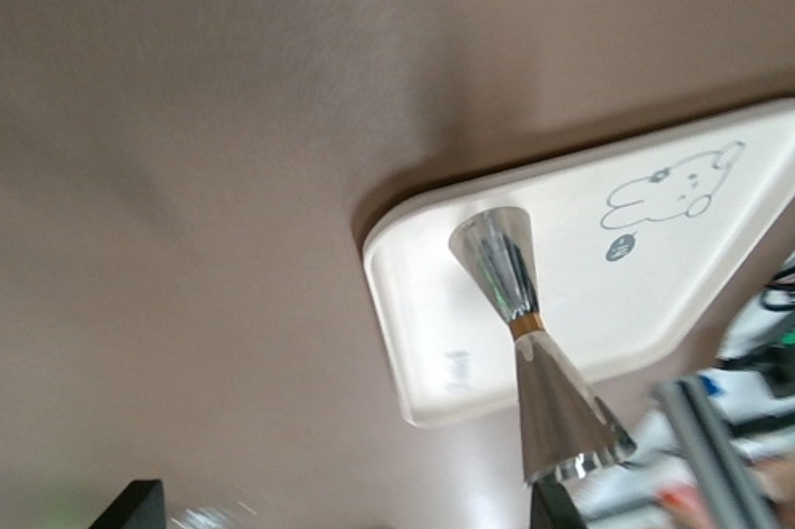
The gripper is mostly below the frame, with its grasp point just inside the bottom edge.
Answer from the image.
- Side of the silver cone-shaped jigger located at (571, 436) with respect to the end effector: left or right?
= right
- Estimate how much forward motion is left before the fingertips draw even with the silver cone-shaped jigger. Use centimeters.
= 6.9
